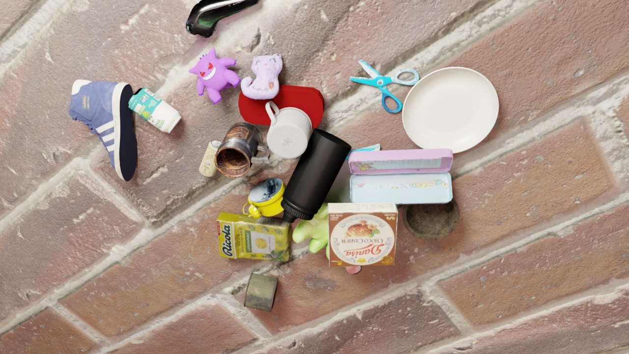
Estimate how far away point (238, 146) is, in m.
0.910
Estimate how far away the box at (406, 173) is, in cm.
93.4
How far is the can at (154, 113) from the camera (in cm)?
95.5
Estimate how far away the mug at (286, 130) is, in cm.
88.6
